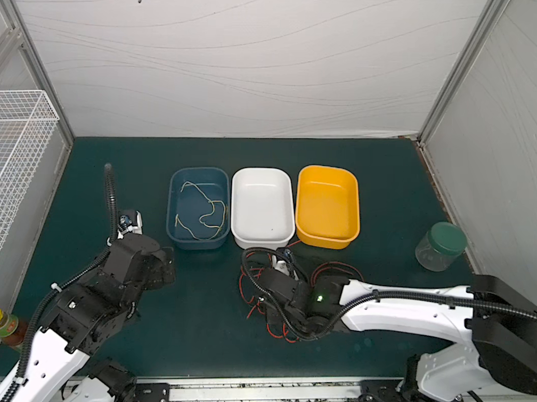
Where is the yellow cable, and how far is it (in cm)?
(212, 202), 106.7 cm
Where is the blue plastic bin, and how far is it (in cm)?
(197, 205), 106.6 cm
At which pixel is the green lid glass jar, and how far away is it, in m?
(434, 251), 0.881 m
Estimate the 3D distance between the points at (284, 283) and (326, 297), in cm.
7.7
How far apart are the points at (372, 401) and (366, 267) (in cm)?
30.1
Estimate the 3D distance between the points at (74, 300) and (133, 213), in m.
0.184
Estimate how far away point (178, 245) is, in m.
0.983
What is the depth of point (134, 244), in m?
0.545
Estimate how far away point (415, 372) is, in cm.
65.8
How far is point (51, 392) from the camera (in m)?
0.454
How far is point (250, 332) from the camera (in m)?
0.843
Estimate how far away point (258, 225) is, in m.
1.022
